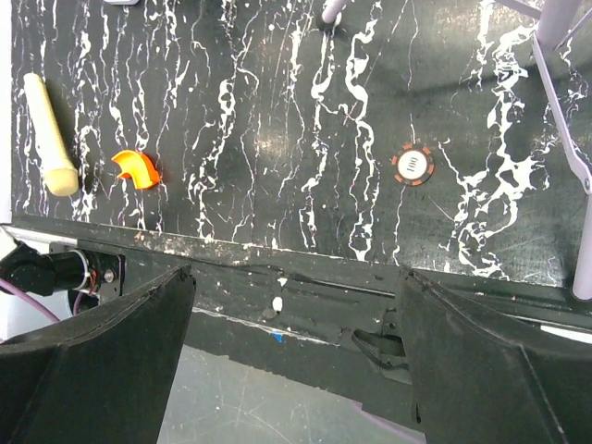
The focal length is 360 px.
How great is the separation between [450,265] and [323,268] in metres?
0.132

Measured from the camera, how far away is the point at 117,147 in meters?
0.553

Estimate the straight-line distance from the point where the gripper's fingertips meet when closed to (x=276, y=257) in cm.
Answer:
28.2

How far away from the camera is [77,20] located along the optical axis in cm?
59.0

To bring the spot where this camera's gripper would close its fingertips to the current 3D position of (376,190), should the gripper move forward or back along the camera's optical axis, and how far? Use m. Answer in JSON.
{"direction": "forward", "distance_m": 0.217}

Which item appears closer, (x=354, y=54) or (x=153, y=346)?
(x=153, y=346)

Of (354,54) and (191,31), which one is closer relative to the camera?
(354,54)

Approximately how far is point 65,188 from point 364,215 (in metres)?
0.486

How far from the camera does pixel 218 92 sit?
456 mm

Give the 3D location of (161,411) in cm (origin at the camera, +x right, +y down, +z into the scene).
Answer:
(-4.3, 5.8, 11.3)

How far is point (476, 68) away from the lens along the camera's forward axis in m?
0.319

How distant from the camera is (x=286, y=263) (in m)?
0.424

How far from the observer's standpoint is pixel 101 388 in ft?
0.258

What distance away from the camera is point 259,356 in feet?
1.449

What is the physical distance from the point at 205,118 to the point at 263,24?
0.437 ft

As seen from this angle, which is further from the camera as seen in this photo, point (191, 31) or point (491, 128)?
point (191, 31)

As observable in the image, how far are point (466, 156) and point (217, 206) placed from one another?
0.292 m

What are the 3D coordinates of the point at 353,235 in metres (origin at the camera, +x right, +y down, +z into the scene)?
(0.060, 0.010, 0.380)

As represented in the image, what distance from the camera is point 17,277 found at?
47.9cm

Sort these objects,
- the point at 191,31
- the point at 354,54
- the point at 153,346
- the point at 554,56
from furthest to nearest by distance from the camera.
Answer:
the point at 191,31 > the point at 354,54 > the point at 554,56 > the point at 153,346

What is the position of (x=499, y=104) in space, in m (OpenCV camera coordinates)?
(0.177, -0.106, 0.312)

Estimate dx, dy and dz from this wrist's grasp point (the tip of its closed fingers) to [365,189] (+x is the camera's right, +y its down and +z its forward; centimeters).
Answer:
(7.2, -5.7, 22.2)

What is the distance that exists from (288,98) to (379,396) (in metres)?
0.336

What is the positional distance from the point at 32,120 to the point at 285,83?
0.476 m

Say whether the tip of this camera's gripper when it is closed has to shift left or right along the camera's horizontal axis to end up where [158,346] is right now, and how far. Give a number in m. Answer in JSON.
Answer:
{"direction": "left", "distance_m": 0.041}

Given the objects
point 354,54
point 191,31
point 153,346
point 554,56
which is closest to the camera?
point 153,346

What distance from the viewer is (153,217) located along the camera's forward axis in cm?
52.2
